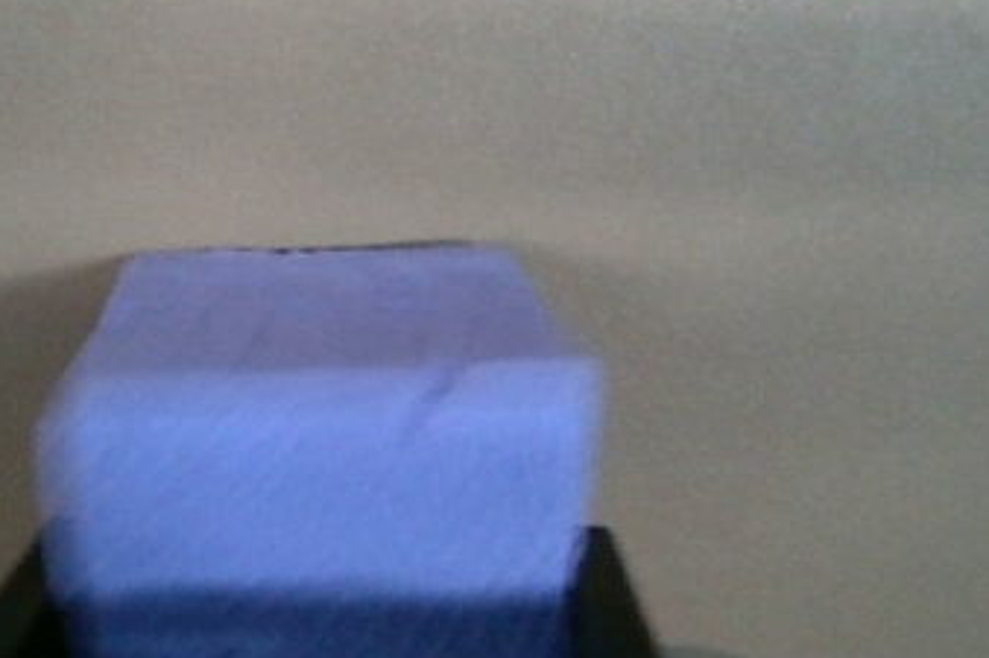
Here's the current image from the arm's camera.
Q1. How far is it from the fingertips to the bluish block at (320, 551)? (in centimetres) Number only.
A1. 4.6

